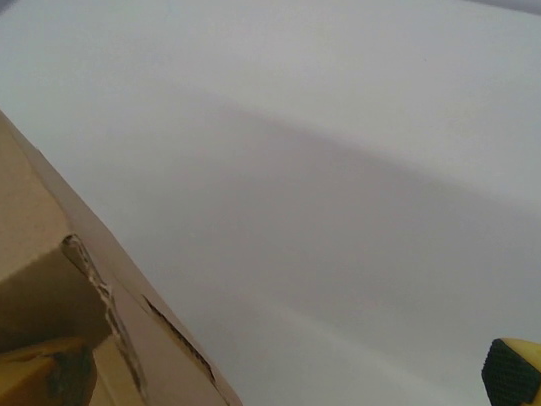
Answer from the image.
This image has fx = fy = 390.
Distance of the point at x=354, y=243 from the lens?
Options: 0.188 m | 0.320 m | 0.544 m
0.320 m
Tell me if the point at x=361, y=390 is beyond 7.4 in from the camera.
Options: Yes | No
Yes
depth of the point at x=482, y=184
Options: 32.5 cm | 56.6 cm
32.5 cm
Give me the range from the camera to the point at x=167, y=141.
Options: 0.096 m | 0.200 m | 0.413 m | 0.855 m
0.413 m
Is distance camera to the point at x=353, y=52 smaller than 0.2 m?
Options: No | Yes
No
